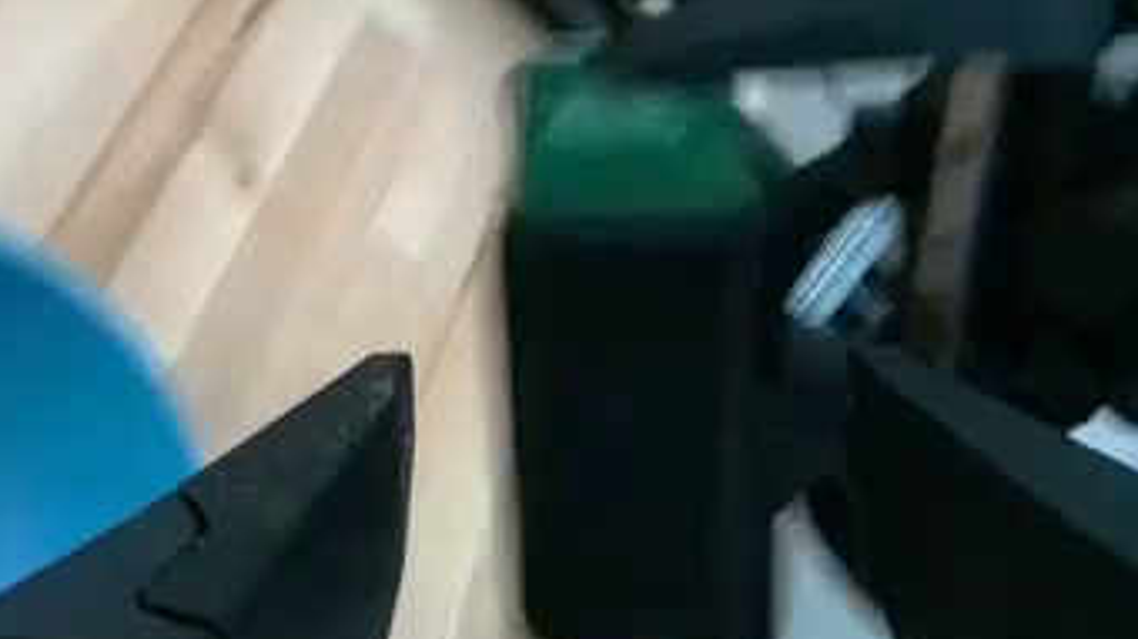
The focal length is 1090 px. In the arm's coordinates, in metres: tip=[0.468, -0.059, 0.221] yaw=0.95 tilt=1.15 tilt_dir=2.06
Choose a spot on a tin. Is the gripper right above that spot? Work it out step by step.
Tin: at (634, 362)
Where the gripper would land: (634, 393)
Offset right in the picture ≈ 0.000 m
Offset up in the picture ≈ 0.004 m
Picture right, in the arm's axes = (cos(yaw), sin(yaw)) = (cos(0.95), sin(0.95)) = (0.582, 0.813)
Picture up, in the arm's axes = (-sin(yaw), cos(yaw)) = (-0.813, 0.582)
Move = offset right * picture right + offset up * picture up = 0.000 * (0.582, 0.813) + 0.004 * (-0.813, 0.582) = (-0.003, 0.002) m
Target = tip + move = (0.468, -0.059) + (-0.003, 0.002) = (0.465, -0.057) m
Distance to move = sqrt((-0.003)^2 + 0.002^2) = 0.004 m
Lined up (within 0.02 m)? 0.004 < 0.02, so yes
